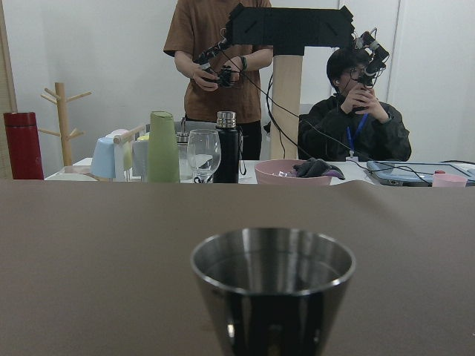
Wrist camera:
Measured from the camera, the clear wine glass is 73.8cm away.
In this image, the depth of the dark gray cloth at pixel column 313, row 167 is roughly 80.5cm.
